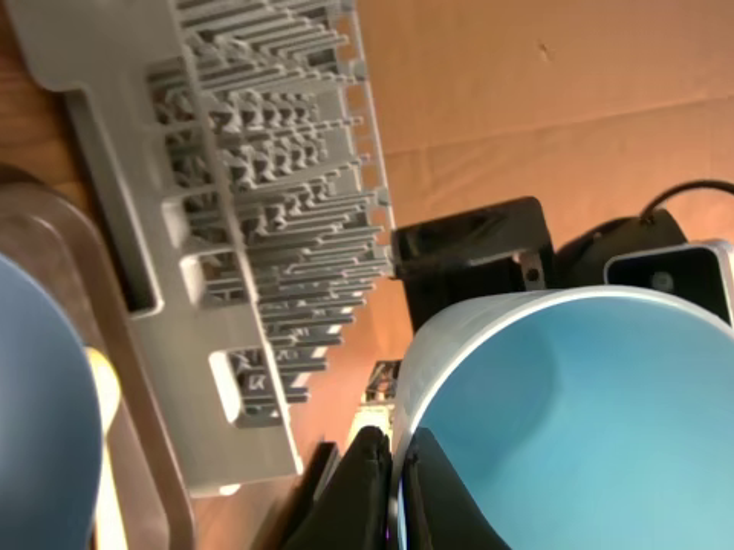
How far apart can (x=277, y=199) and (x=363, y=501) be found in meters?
0.535

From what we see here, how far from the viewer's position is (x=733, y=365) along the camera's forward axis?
10.4cm

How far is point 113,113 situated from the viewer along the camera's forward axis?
30.7 cm

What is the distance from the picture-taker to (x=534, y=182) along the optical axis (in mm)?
826

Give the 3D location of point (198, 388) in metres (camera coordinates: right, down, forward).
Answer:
(-0.120, 0.082, 0.360)

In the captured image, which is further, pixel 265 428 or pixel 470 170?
pixel 470 170

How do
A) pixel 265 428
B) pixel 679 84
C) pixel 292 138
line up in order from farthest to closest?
pixel 679 84 > pixel 292 138 > pixel 265 428

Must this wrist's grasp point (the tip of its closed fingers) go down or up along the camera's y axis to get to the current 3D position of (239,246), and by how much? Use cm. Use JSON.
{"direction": "up", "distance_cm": 5.2}

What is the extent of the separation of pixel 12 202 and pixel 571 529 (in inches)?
12.15

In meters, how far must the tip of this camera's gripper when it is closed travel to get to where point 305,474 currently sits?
0.564

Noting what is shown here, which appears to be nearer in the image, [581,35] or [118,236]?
[118,236]

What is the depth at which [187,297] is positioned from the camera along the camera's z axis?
0.338m

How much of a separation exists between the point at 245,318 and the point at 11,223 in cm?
14.1

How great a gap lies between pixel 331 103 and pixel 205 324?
0.462m

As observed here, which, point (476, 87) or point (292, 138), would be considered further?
point (476, 87)

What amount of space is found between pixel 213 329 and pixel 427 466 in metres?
0.294

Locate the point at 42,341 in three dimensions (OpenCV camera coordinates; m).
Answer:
(-0.159, 0.033, 0.249)

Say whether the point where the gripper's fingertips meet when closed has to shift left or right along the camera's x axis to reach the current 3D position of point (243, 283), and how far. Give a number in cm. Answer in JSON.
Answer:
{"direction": "left", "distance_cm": 8.4}

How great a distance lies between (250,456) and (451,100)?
0.649m

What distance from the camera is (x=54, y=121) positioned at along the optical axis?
1.046 ft

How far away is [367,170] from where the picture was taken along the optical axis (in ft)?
2.836

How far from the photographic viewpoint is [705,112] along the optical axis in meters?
0.736

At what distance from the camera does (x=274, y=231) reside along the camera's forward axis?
0.554 m

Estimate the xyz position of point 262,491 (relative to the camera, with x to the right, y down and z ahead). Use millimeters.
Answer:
(-106, 221, 510)

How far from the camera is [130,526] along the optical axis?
1.103 feet

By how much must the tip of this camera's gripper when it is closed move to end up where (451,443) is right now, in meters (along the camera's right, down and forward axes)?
(0.024, 0.020, 0.061)

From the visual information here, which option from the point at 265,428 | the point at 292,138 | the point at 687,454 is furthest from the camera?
the point at 292,138
